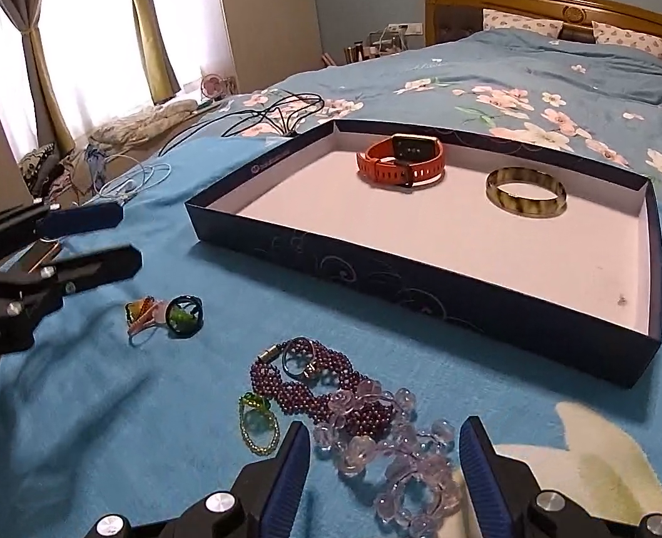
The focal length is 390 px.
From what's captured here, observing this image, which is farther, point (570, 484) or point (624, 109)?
point (624, 109)

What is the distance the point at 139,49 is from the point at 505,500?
284.4 centimetres

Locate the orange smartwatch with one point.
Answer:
(402, 160)

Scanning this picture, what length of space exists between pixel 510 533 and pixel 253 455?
109 millimetres

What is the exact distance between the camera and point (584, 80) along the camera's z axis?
104.6 cm

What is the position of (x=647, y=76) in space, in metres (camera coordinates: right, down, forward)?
(1.275, -0.919, 1.076)

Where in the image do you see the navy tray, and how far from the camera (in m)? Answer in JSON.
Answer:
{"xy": [423, 290], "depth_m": 0.173}

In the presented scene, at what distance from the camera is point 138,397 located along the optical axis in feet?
0.57

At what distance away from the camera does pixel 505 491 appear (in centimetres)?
7.1

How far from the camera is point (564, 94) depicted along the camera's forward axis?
0.78 meters

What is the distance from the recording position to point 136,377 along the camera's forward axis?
0.19 meters

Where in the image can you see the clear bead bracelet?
(412, 487)

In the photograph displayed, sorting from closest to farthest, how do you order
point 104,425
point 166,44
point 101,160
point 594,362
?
point 594,362, point 104,425, point 101,160, point 166,44

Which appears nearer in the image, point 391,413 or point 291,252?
point 391,413

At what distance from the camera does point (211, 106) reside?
89.95 inches

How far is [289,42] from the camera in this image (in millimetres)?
2487

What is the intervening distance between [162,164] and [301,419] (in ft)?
1.48

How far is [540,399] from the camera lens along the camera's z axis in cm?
13.3

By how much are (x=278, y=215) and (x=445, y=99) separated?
48.4 cm

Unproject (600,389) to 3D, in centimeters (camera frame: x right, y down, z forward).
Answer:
(11.4, 4.8, 12.8)
